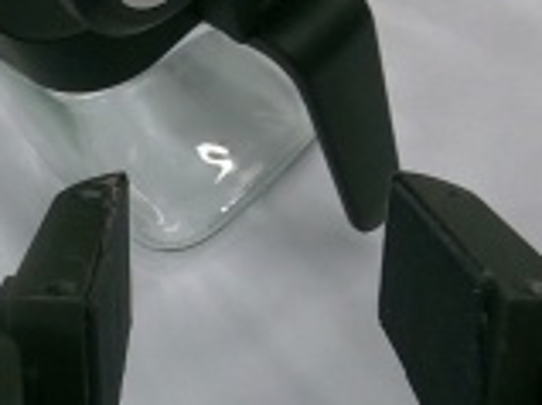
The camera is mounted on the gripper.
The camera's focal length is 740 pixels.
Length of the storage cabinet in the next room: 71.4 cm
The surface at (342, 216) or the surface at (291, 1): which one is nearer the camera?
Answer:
the surface at (291, 1)
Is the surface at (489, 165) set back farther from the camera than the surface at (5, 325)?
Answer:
yes
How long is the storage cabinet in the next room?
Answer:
The storage cabinet in the next room is 71.4 cm long.
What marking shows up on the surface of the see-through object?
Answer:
It has a bright white, curved glint of reflected light.
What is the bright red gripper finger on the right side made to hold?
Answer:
That gripper finger is black, not red.
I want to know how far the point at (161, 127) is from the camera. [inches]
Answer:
8.3 inches
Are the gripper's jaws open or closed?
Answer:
Open
